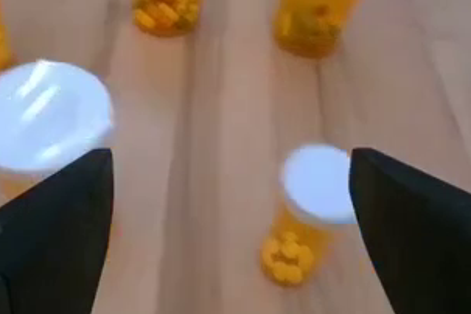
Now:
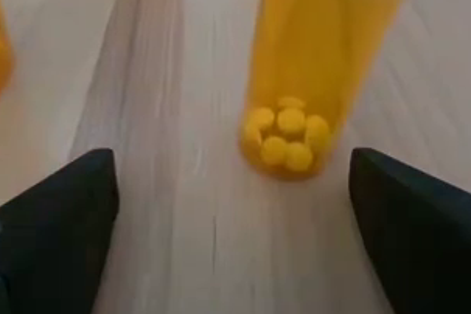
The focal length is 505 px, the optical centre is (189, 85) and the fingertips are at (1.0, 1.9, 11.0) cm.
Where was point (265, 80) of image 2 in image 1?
[275, 221]
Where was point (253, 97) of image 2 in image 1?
[267, 231]
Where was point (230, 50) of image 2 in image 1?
[250, 191]
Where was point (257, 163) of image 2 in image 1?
[270, 277]
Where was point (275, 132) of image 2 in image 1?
[281, 258]
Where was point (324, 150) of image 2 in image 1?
[308, 269]
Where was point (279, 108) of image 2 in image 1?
[282, 240]
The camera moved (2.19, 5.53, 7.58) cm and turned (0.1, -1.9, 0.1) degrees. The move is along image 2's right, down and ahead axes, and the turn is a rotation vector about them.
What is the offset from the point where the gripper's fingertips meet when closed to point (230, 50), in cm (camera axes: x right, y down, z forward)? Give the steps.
Same point in image 1: (250, 191)
Lens distortion: small
Corrected for the turn = (250, 191) rotated by (-0.1, 1.9, -0.1) degrees = (267, 192)
Parallax in y = 192 - 50 = 142 px
Pixels from centre = 192 - 85 = 107 px
Depth = (focal length · move down - pixels from centre · move ahead) / parallax = (505 · 5.53 - 107 · 7.58) / 142 = (2792.65 - 811.06) / 142 = 1981.59 / 142 = 14.0 cm
Right of the camera = (x - centre x) · depth / focal length = (230 - 189) · 14.0 / 505 = 1.1 cm
Down from the camera = (y - centre y) · depth / focal length = (50 - 85) · 14.0 / 505 = -1.0 cm
From the fingertips = (right, down, depth) - fingertips = (1.1, -1.0, 14.0) - (1.0, 1.9, 11.0) = (0.1, -2.9, 3.0) cm
Would closing now pinch that exact spot? no
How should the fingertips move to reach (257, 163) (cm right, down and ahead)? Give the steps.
Same point in image 1: (270, 277)
Lens distortion: small
Corrected for the turn = (270, 277) rotated by (-0.1, 1.9, -0.1) degrees = (288, 279)
Parallax in y = 279 - 163 = 116 px
Pixels from centre = 279 - 85 = 194 px
Depth = (focal length · move down - pixels from centre · move ahead) / parallax = (505 · 5.53 - 194 · 7.58) / 116 = (2792.65 - 1470.52) / 116 = 1322.13 / 116 = 11.4 cm
Right of the camera = (x - centre x) · depth / focal length = (257 - 189) · 11.4 / 505 = 1.5 cm
Down from the camera = (y - centre y) · depth / focal length = (163 - 85) · 11.4 / 505 = 1.8 cm
From the fingertips = (right, down, depth) - fingertips = (1.5, 1.8, 11.4) - (1.0, 1.9, 11.0) = (0.5, -0.1, 0.4) cm
Would closing now pinch that exact spot? yes
